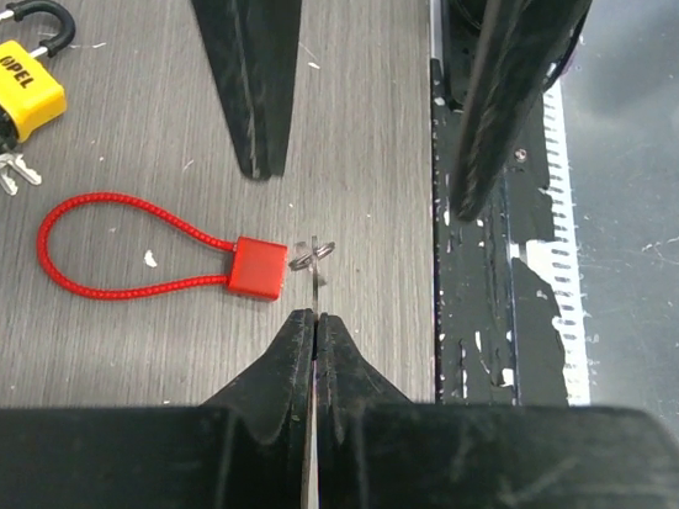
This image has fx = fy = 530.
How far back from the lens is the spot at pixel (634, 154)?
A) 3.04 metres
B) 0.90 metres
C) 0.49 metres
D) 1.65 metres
C) 0.49 metres
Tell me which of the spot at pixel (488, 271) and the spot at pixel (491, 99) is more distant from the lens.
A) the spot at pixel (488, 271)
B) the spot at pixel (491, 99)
A) the spot at pixel (488, 271)
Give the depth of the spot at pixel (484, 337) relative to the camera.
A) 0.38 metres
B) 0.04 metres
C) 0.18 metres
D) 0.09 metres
A) 0.38 metres
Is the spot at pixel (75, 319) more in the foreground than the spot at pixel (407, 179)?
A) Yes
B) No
A) Yes
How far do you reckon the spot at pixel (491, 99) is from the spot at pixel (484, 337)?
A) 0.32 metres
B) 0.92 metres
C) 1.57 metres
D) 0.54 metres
A) 0.32 metres
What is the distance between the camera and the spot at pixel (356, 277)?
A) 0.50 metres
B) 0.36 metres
B) 0.36 metres
